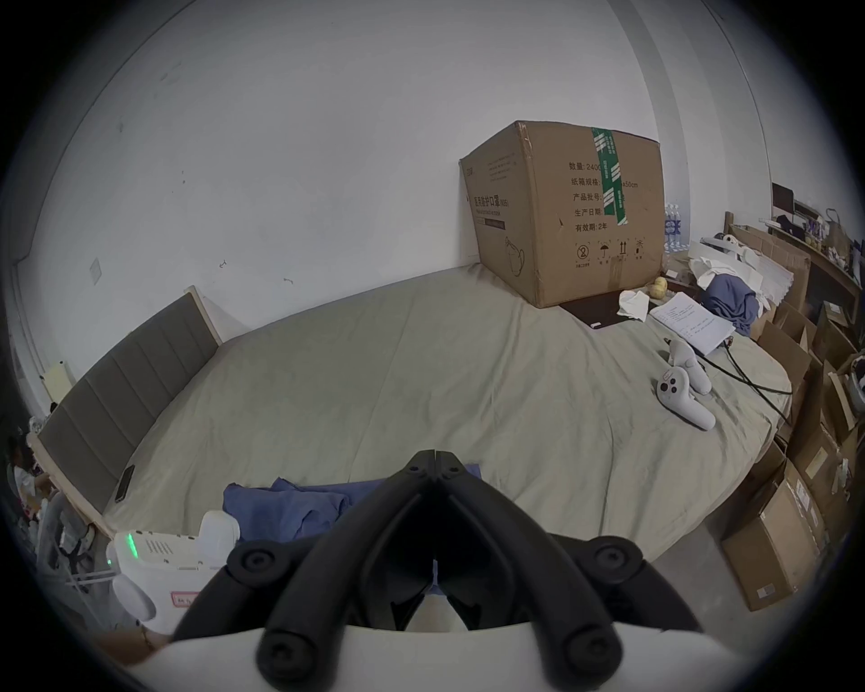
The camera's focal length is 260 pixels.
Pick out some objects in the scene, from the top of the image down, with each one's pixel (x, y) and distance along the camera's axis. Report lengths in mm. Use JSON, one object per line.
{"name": "large cardboard box", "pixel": [562, 212], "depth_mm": 533}
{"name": "crumpled white tissue", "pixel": [633, 304], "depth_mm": 546}
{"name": "blue cloth", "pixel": [285, 511], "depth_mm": 260}

